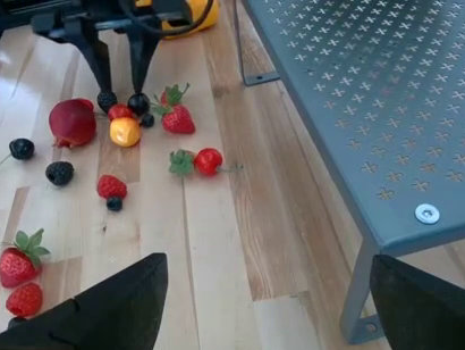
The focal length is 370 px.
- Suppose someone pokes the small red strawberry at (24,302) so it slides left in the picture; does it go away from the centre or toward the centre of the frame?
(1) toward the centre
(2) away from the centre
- 2
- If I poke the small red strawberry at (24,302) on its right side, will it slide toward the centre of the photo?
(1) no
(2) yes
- 1
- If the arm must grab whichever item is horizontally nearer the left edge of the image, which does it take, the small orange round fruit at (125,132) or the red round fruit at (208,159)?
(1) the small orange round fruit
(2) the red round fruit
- 1
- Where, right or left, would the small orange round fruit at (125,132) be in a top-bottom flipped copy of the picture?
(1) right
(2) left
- 2
